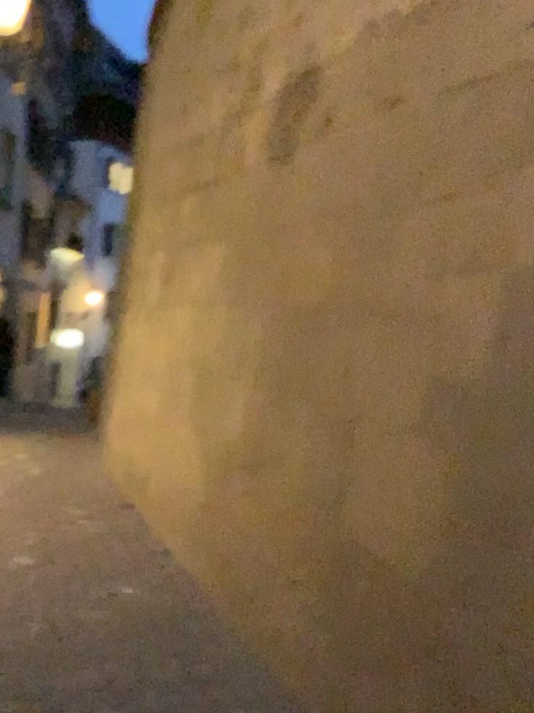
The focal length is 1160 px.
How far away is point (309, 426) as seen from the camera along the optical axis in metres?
4.12

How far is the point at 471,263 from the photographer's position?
10.4 feet

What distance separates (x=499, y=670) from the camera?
2.72 meters

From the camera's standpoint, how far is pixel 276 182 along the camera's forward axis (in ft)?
16.3

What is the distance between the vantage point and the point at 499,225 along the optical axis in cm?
307

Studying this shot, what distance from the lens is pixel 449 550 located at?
3.03m

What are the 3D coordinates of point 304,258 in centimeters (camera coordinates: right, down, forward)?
(14, -37, 446)

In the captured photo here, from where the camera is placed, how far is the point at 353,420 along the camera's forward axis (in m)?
3.76

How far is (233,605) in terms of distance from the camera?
15.3 feet

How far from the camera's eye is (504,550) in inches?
110

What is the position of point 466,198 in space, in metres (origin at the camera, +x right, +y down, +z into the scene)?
(0.54, -0.43, 3.26)
